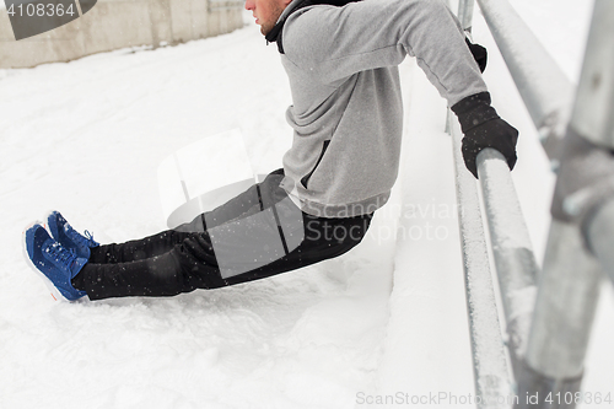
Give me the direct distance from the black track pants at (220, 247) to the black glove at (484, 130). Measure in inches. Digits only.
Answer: 36.8
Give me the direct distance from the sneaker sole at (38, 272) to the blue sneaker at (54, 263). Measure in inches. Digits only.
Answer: 2.1
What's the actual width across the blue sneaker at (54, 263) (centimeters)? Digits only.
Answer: 12.8
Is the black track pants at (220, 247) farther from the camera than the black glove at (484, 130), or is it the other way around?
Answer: black track pants
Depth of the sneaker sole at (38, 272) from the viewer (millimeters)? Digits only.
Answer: 2091
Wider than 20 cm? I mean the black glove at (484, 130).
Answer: no
